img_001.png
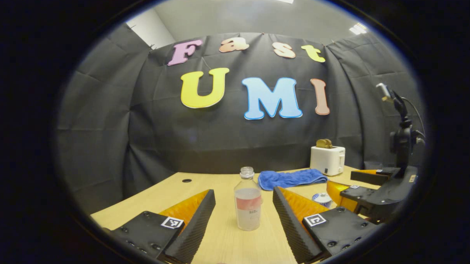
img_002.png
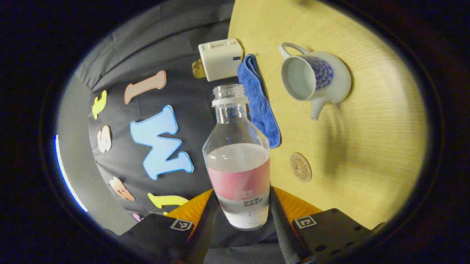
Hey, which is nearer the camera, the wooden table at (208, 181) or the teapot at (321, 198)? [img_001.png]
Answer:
The teapot is in front.
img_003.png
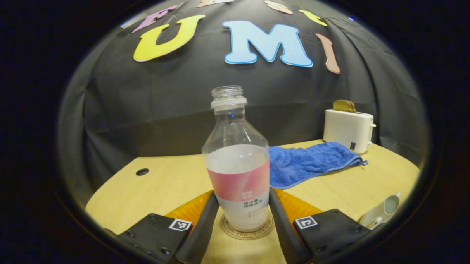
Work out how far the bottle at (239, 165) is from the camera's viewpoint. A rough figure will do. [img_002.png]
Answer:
The camera is 9 centimetres from the bottle at (239, 165).
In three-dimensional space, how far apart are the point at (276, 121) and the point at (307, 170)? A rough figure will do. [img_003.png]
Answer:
Best guess: 25 centimetres.
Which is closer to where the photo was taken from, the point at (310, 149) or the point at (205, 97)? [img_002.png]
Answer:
Should be the point at (310, 149).
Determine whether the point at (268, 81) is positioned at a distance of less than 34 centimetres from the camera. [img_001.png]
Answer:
No.
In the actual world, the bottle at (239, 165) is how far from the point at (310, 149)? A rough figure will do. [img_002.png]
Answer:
Estimated: 24 centimetres.
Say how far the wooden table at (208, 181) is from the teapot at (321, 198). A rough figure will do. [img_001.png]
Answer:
I get 57 centimetres.
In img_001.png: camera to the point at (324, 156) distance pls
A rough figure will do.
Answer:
Looks like 55 centimetres.
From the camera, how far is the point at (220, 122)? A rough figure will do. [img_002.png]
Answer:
The depth is 11 centimetres.
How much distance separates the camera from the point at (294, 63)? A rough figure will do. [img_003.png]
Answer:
The depth is 39 centimetres.
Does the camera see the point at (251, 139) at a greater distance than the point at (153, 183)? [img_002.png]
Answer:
No.
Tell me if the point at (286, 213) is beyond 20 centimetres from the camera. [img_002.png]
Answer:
No.
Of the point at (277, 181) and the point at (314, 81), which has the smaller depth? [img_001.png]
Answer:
The point at (277, 181) is closest.
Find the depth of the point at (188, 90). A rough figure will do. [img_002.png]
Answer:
The point at (188, 90) sits about 57 centimetres away.
